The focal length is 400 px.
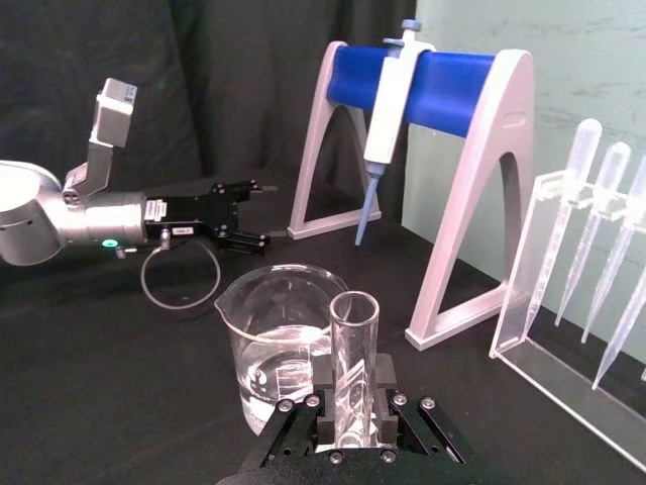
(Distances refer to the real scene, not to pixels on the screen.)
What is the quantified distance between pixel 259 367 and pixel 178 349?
0.18 meters

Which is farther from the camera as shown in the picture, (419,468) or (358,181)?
(358,181)

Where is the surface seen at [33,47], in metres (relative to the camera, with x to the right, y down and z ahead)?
(-0.470, -0.318, 0.642)

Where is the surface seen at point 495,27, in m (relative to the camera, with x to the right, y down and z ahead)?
(0.319, -0.398, 0.728)

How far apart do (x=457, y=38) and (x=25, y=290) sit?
86.2 centimetres

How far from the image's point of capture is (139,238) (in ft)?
1.37

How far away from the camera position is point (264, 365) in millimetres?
267

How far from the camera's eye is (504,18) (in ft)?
2.32

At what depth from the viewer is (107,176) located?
36.9 centimetres

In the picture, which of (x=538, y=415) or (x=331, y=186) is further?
(x=331, y=186)

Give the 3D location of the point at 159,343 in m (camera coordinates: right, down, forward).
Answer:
(-0.173, 0.106, 0.421)

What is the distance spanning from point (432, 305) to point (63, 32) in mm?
720

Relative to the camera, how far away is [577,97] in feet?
2.11

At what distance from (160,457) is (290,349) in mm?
156

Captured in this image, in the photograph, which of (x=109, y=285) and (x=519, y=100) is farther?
(x=109, y=285)

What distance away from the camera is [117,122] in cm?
32.5

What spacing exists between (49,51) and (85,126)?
12.8 cm

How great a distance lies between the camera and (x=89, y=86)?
2.287 ft

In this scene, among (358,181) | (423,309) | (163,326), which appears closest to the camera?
(423,309)

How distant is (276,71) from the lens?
0.84 meters

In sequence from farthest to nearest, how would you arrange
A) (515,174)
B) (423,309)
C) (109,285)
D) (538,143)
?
1. (538,143)
2. (109,285)
3. (423,309)
4. (515,174)

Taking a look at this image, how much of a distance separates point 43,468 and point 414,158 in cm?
92.1

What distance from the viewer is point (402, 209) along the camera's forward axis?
1.07 m
